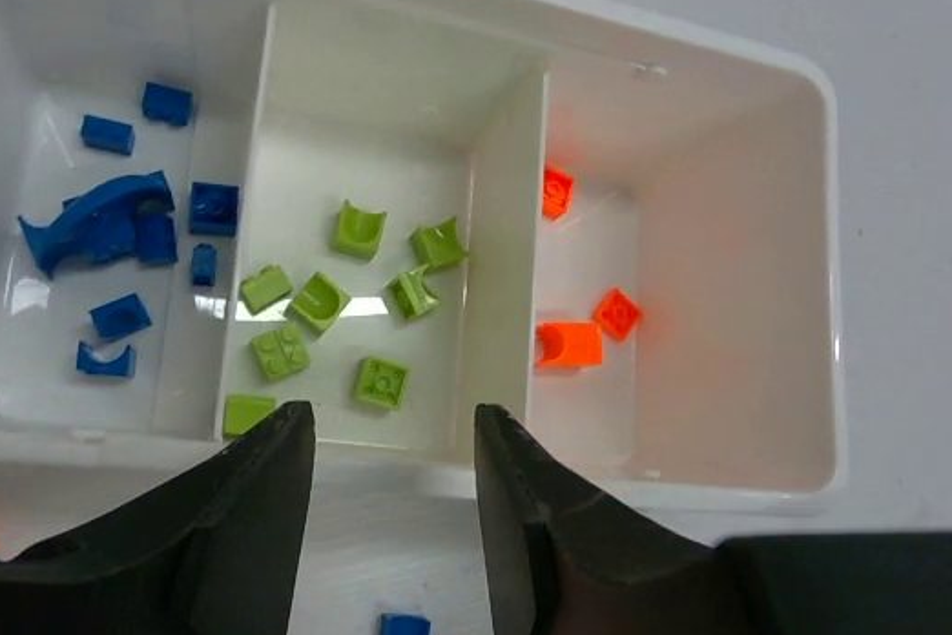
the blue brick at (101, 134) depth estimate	0.24 metres.
